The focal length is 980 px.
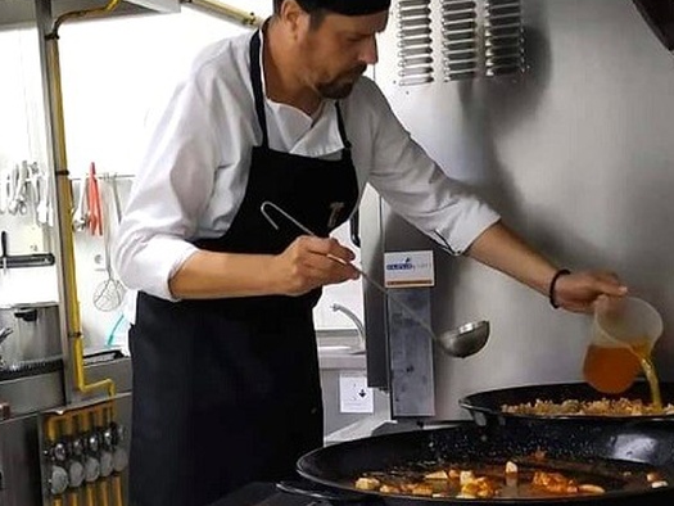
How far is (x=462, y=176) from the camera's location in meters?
1.81

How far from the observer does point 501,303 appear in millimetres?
1787

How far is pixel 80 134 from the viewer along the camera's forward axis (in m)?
3.50

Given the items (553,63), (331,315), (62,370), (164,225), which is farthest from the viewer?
(331,315)

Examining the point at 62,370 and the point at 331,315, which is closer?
the point at 62,370

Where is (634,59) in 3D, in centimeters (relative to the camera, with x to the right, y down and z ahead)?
(51, -33, 169)

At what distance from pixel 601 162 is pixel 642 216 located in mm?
117

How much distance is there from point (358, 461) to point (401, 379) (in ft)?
2.06

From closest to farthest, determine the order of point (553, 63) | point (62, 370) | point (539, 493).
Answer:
1. point (539, 493)
2. point (553, 63)
3. point (62, 370)

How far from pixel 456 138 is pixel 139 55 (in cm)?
194

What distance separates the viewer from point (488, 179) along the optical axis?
180cm

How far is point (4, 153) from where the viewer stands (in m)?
3.48

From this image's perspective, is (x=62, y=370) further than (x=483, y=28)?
Yes

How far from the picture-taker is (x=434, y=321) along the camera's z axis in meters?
1.81

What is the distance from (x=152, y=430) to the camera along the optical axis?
1.58 meters

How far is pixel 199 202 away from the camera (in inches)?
60.1

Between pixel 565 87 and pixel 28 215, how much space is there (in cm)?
222

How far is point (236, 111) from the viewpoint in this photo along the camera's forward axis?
5.04 feet

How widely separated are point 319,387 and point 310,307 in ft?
0.45

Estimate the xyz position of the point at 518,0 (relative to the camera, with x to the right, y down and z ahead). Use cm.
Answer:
(32, -45, 173)

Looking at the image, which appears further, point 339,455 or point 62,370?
point 62,370

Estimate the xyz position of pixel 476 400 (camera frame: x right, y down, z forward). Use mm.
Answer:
(210, 220, 1478)

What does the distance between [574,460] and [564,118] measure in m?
0.73
